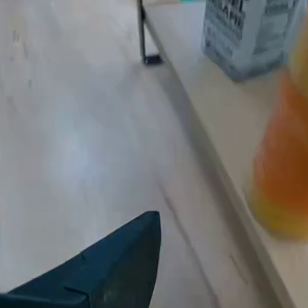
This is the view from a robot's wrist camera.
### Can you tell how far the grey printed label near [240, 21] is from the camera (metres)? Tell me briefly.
The camera is 0.166 meters from the grey printed label near [240, 21].

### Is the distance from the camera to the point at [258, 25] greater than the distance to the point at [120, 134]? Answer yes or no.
no

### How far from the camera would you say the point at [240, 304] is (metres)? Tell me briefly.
The depth is 0.160 meters.

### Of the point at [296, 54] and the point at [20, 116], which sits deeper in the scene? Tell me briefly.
It's the point at [20, 116].

